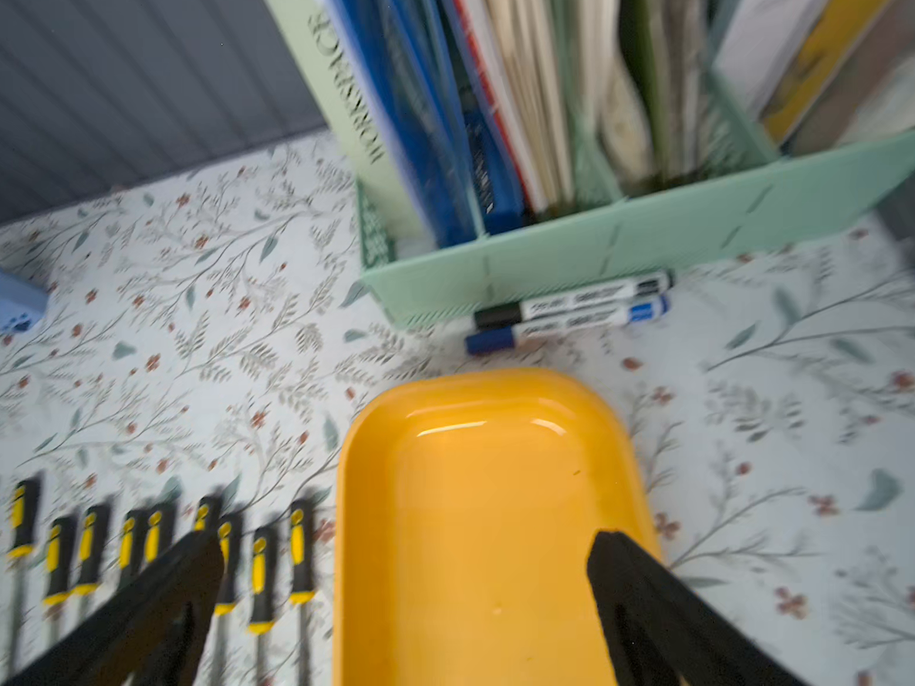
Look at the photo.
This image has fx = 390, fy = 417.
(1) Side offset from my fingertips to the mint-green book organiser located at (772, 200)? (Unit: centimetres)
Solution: 21.5 centimetres to the right
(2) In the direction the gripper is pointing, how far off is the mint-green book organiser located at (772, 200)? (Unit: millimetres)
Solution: 180 millimetres
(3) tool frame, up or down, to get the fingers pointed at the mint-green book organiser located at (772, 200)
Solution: up
